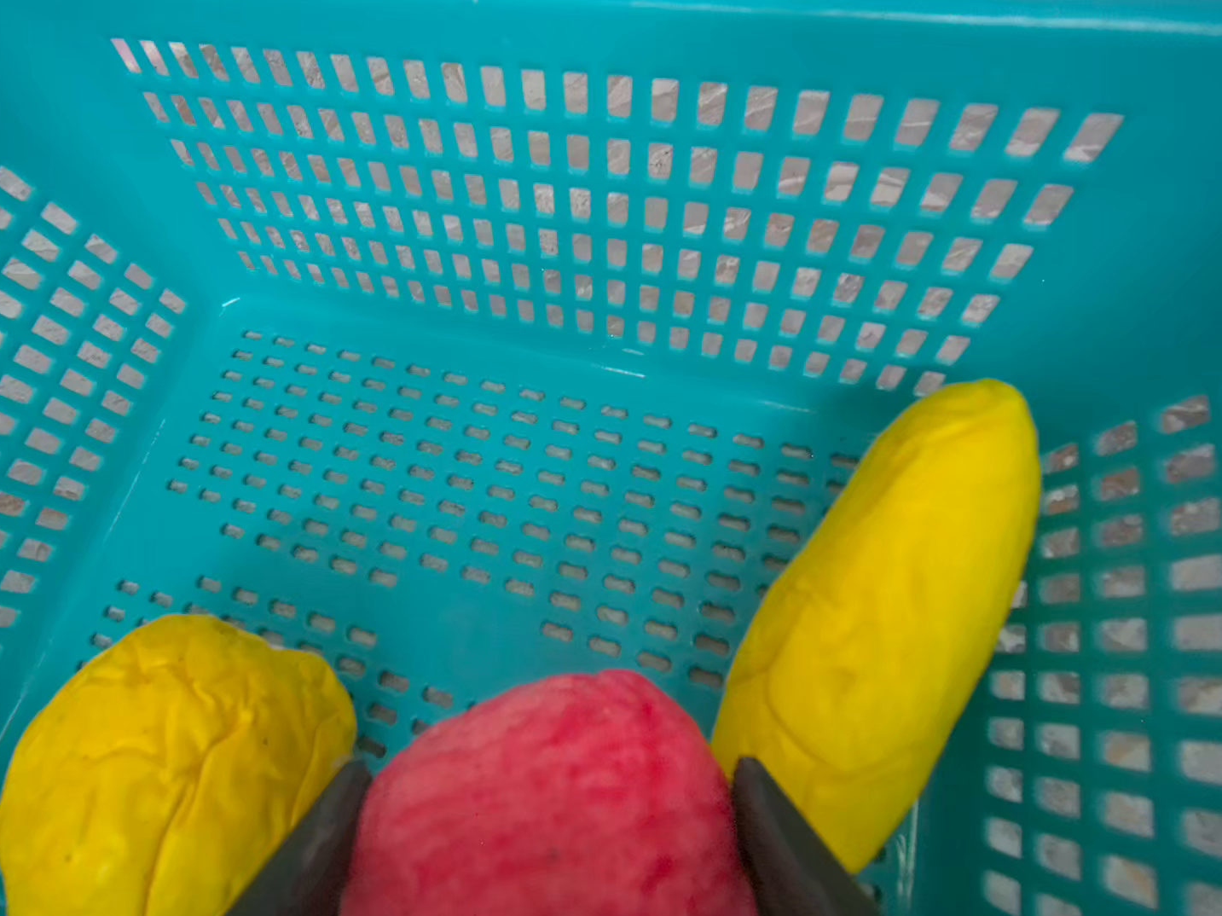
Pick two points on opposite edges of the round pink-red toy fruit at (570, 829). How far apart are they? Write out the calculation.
True size: about 5.5 cm
Endpoints: (359, 829), (734, 829)
Size in the image = 734 - 359 = 375 px
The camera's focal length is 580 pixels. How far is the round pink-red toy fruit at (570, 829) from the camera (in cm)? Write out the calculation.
Depth = focal length * true size / size in the image = 580 * 5.5 / 375 = 8.5 cm
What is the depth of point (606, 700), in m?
0.097
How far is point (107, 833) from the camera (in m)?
0.116
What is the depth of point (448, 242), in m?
0.184
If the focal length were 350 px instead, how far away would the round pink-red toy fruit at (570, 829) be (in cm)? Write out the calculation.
Depth = focal length * true size / size in the image = 350 * 5.5 / 375 = 5.1 cm
